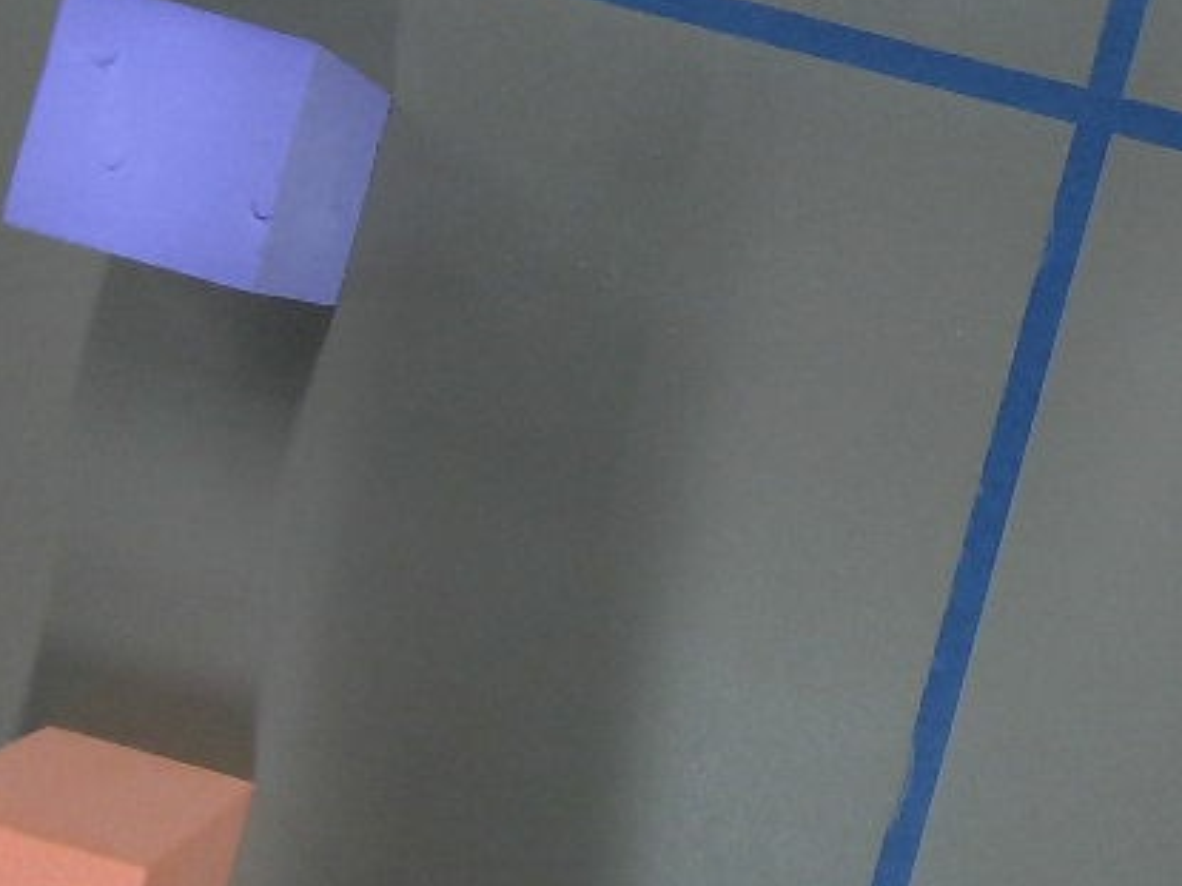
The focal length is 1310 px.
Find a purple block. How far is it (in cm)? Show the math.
Location: (197, 143)
Edge pixels: (34, 98), (367, 189)
Size in pixels = √((367 − 34)² + (189 − 98)²) = 345 px
Real size ≈ 8.1 cm
Distance = focal length × real size ÷ size in pixels = 1310 × 8.1 ÷ 345 = 30.8 cm
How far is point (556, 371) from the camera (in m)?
0.366
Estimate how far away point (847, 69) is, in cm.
36.3
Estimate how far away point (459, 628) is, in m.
0.367
